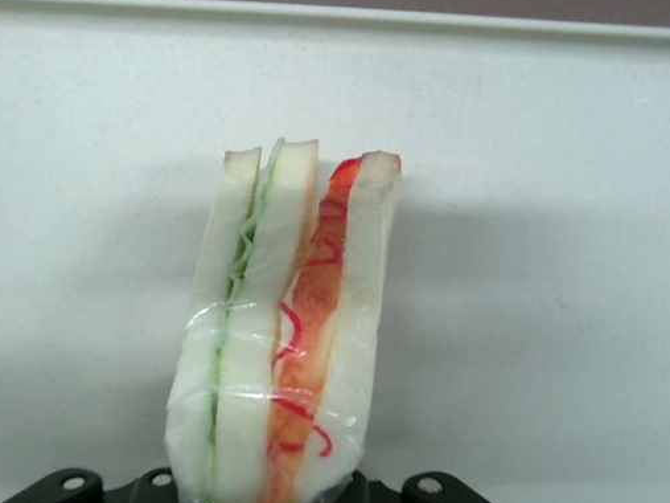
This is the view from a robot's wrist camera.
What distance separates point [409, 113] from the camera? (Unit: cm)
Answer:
Roughly 20.2 cm.
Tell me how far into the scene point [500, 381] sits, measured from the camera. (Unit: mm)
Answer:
Maybe 230 mm.
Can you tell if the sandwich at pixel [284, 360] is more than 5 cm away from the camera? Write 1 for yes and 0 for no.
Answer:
1
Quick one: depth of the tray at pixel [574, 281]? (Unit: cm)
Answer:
About 22.4 cm from the camera.
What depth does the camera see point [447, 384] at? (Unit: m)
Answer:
Somewhere near 0.228 m.
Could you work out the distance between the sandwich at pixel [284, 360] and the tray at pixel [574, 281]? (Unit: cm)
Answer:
It comes to 16.0 cm.
